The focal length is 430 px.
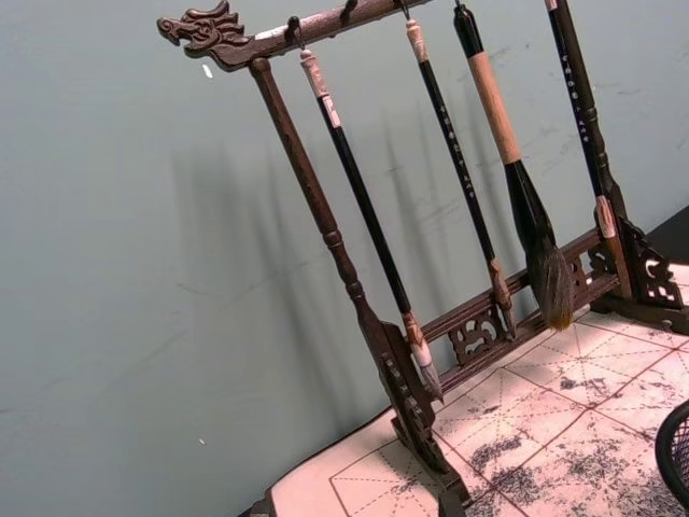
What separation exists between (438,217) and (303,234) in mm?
177

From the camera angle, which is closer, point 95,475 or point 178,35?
point 178,35

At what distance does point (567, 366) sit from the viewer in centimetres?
46.3

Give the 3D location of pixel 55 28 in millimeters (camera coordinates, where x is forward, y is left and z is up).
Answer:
(400, 277, 213)

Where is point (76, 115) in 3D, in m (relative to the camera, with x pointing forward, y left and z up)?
(0.413, 0.265, 0.134)

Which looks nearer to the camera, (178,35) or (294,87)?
(178,35)

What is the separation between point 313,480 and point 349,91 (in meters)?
0.449

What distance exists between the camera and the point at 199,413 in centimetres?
48.1

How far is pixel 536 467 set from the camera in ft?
1.244

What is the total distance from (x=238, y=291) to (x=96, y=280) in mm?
144

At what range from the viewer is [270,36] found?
1.022 feet

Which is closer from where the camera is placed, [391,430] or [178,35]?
[178,35]

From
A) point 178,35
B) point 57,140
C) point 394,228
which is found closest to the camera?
point 178,35

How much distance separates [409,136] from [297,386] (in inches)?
13.20

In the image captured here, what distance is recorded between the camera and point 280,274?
1.630 ft

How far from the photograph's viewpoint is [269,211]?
1.592 ft

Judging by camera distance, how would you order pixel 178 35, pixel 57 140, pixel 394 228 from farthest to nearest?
pixel 394 228 > pixel 57 140 > pixel 178 35

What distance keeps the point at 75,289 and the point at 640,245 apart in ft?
1.928

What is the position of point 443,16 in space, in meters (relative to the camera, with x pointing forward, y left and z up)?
(0.511, -0.118, 0.286)

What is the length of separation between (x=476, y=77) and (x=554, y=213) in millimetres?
316

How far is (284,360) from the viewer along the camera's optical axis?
511mm

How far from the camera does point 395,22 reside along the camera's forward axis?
48.5 cm

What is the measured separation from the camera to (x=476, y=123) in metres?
0.546
